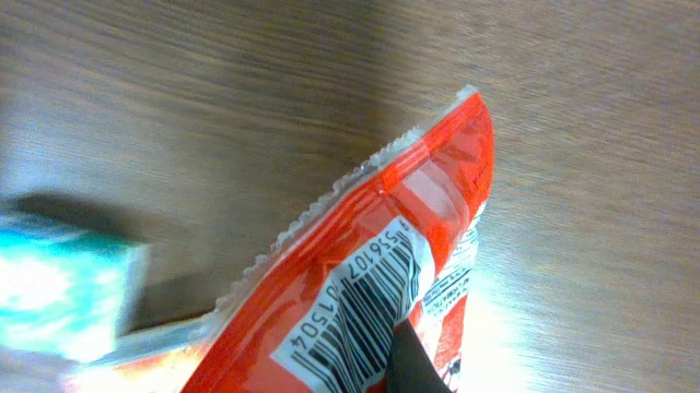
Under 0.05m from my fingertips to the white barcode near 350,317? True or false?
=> True
